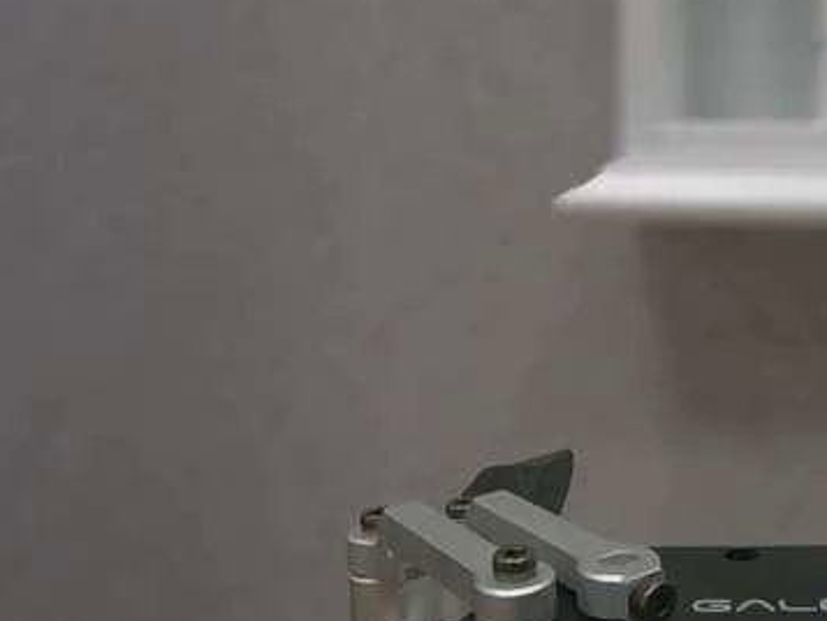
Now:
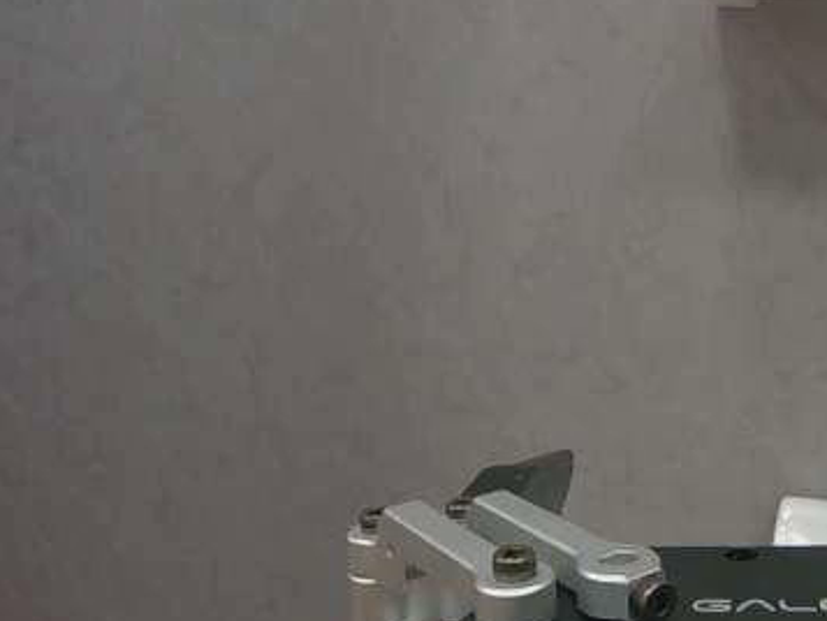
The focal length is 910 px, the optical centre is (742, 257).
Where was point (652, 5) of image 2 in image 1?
[550, 208]
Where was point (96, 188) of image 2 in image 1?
out of view
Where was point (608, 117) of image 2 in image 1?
[501, 349]
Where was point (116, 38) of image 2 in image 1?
out of view
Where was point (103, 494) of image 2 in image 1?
out of view
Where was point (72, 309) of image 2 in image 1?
out of view
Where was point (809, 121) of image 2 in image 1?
[761, 349]
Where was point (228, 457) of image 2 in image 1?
out of view
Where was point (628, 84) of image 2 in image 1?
[526, 308]
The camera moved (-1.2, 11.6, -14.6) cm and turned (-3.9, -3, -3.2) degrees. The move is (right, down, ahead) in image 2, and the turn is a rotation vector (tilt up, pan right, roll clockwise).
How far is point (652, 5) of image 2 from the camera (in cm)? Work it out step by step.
Match in image 1: (550, 208)
Lens distortion: small
Corrected for the turn = (550, 208) rotated by (3.9, 3, 3.2) degrees = (603, 137)
Disparity in y = 137 − 5 = 132 px
Pixels from centre = 137 − 257 = -120 px
Depth = (focal length × move down − pixels from centre × move ahead) / disparity = (910 × 11.6 − (-120) × (-14.6)) / 132 = (10556 − 1752) / 132 = 8804 / 132 = 66.7 cm
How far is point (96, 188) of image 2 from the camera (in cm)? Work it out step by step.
Match in image 1: out of view, so can't triangulate
Estimated depth ≈ 75.8 cm
